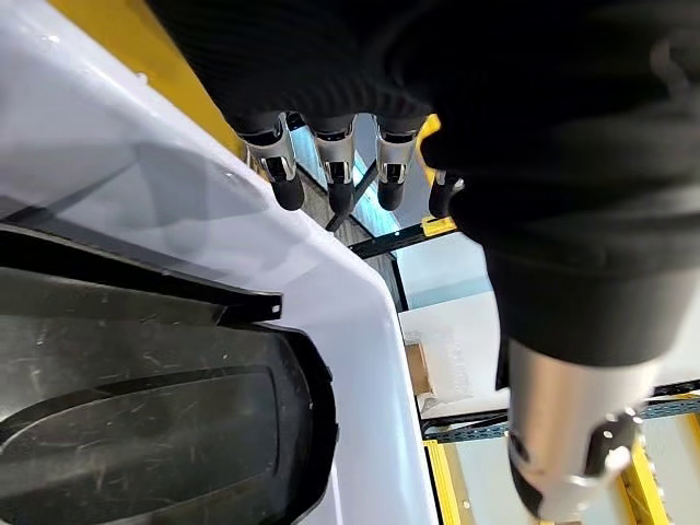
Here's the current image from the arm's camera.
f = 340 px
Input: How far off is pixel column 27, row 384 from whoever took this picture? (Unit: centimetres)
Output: Roughly 12.0cm.
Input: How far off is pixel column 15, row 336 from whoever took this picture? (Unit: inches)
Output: Pixel column 15, row 336 sits about 4.7in away.
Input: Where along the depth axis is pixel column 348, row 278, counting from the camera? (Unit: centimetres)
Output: 26.6cm.
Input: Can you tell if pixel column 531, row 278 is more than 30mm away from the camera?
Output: yes
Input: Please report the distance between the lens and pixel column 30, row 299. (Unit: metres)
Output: It's roughly 0.124m from the lens.
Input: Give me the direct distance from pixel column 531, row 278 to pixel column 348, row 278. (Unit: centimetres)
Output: About 21.8cm, straight-line.
